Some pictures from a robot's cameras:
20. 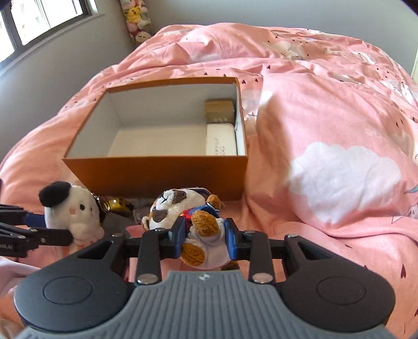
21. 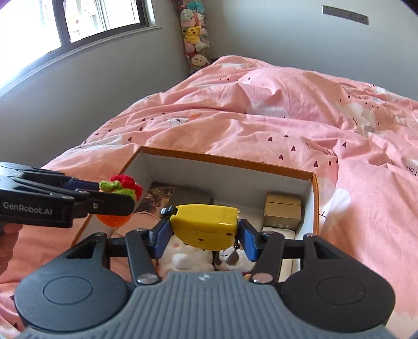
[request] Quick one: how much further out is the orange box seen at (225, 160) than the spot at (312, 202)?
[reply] 4.8 centimetres
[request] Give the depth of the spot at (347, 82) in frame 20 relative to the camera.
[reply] 40.3 centimetres
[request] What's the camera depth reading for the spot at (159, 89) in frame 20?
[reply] 38.6 centimetres
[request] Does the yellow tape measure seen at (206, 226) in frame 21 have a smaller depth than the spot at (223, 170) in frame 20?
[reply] Yes
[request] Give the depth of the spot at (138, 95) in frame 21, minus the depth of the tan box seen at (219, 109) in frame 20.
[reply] 116.3 centimetres
